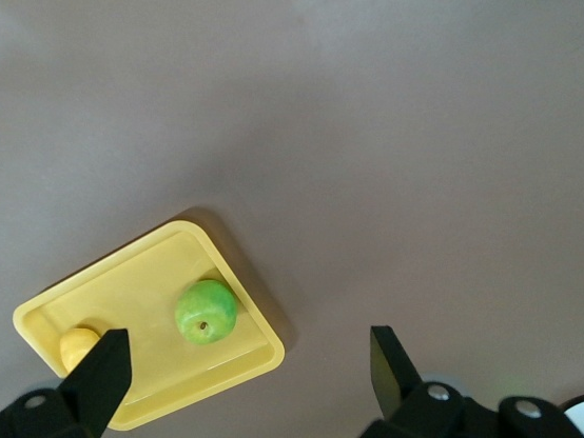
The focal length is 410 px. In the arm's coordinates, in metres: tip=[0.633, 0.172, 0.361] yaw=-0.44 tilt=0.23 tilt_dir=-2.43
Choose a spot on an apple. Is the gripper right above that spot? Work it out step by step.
Apple: pixel (206, 312)
Going straight down, the gripper lands at: (292, 141)
Gap right in the image ≈ -0.105 m
Gap up in the image ≈ -0.203 m
Image right, in the arm's axes = (cos(yaw), sin(yaw)) = (cos(-0.44), sin(-0.44)) = (0.905, -0.426)
Image up, in the arm's axes = (-sin(yaw), cos(yaw)) = (0.426, 0.905)
Move = gap right × image right + gap up × image up = -0.105 × (0.905, -0.426) + (-0.203) × (0.426, 0.905) = (-0.182, -0.139) m
Goal = tip + move = (0.633, 0.172) + (-0.182, -0.139) = (0.451, 0.033) m
Distance to move = √((-0.182)² + (-0.139)²) = 0.229 m
Lined up (within 0.02 m)? 0.229 ≥ 0.02, so no
